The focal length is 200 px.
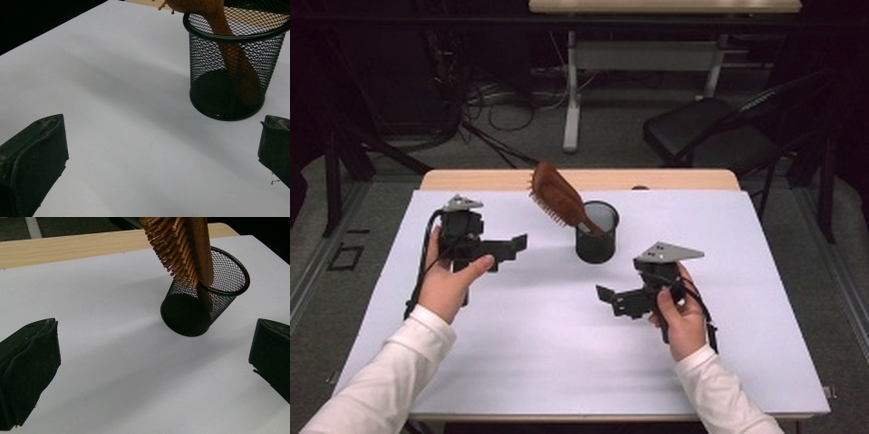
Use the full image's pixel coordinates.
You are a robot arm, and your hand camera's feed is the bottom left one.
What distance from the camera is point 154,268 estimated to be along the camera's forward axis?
14.46 inches

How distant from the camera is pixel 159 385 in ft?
0.798

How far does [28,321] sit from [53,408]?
11.8 centimetres

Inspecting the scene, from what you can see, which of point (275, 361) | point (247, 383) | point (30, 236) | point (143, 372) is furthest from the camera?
point (30, 236)

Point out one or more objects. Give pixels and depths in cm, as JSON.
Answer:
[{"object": "cup", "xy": [197, 303], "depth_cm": 24.5}, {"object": "brush", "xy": [181, 246], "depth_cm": 14.6}]

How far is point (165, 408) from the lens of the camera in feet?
0.752

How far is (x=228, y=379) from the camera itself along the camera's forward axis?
271 mm

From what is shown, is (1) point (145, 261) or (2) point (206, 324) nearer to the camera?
(2) point (206, 324)

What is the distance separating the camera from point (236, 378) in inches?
10.80

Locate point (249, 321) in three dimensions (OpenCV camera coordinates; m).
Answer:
(0.183, -0.007, 0.346)

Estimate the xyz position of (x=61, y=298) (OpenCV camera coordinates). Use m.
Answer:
(-0.121, -0.039, 0.284)

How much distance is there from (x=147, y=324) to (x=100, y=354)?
0.082 metres

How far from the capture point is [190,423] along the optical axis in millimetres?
226

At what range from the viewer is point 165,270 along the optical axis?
1.224 feet

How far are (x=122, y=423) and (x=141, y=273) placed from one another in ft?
0.804

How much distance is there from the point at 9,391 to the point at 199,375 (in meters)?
0.240

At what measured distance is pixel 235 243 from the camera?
0.491 m

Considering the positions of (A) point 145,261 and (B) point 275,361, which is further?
(A) point 145,261
